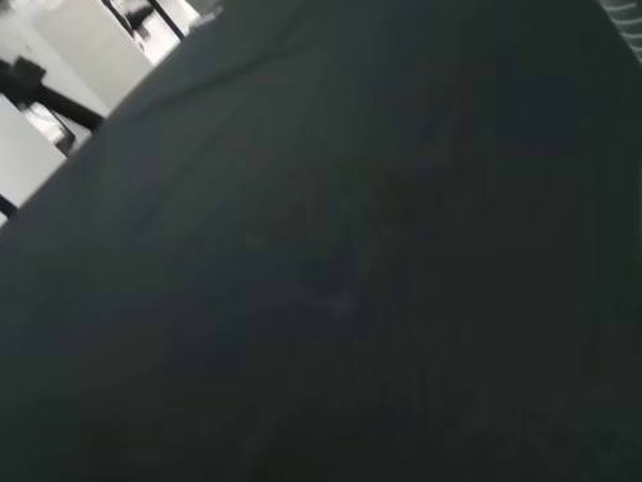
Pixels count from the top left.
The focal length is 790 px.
Prompt: What's the straight distance from the point at <319, 172> over to the point at <615, 33>, in cm?
Response: approx. 14.8 centimeters

Prompt: How far are the point at <387, 21> and the point at <24, 18> from each other, in cm?
Response: approx. 214.3 centimeters

Prompt: Which is nearer in depth, the point at <387, 21> or the point at <457, 404>?
Response: the point at <457, 404>

Prompt: Any idea how far the point at <330, 60> is from the point at <457, 404>, in cm?
Response: approx. 32.4 centimeters

Prompt: Find out if the point at <330, 60> is farther than 28 centimeters from the camera
Write 1 for yes and 0 for no.
Response: 1

Prompt: Tell me the distance from the viewpoint to the point at <24, 18>. In cm, please.
Response: approx. 236.4 centimeters

Prompt: The point at <615, 33> is how far from the camera, in cm?
Response: approx. 32.5 centimeters

Prompt: the depth at the point at <294, 218>, in cm?
Response: approx. 37.3 centimeters

